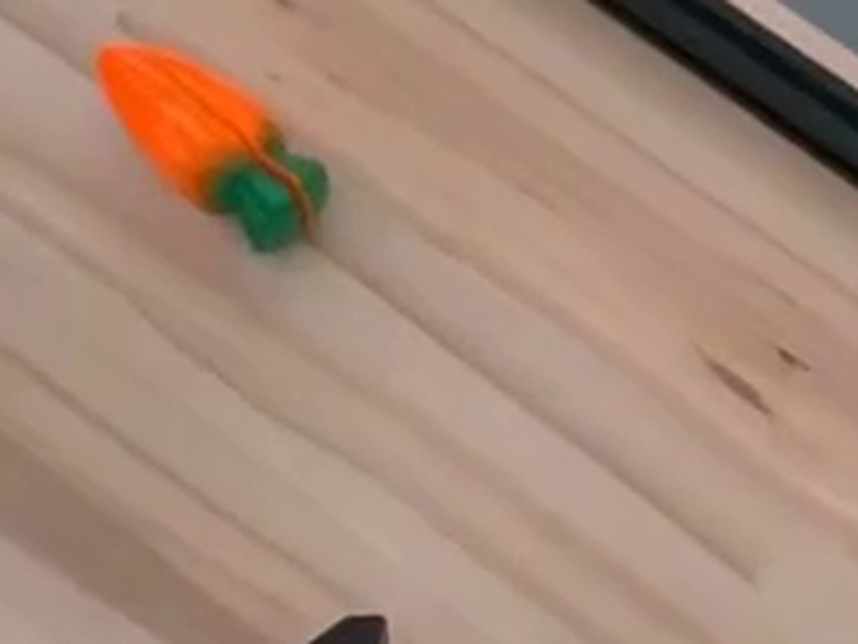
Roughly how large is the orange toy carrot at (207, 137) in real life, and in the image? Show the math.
Physical size ≈ 9.2 cm
Opposite edges: (112, 42), (303, 233)
Size in the image = sqrt((303 - 112)^2 + (233 - 42)^2) = 270 px
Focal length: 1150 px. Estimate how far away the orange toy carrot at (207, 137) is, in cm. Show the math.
Depth = focal length * physical size / size in the image = 1150 * 9.2 / 270 = 39.2 cm
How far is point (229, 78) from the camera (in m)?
0.410
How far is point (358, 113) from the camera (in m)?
0.407
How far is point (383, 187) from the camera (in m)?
0.403
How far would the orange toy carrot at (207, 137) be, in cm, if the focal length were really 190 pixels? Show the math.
Depth = focal length * physical size / size in the image = 190 * 9.2 / 270 = 6.5 cm
